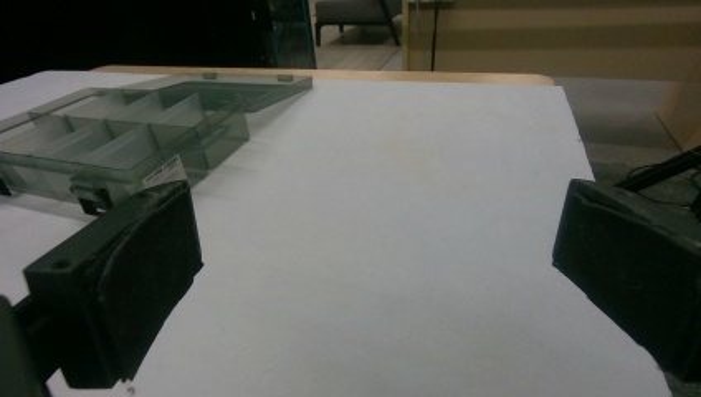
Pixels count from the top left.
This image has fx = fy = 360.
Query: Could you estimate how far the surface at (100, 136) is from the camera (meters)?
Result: approximately 0.297 meters
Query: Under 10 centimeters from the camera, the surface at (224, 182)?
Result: nope
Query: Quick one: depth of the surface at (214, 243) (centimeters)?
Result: approximately 22.4 centimeters
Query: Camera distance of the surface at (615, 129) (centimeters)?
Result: approximately 179.6 centimeters
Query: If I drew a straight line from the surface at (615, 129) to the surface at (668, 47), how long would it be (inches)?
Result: approximately 27.2 inches
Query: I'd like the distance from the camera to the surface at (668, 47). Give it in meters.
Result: approximately 1.185 meters
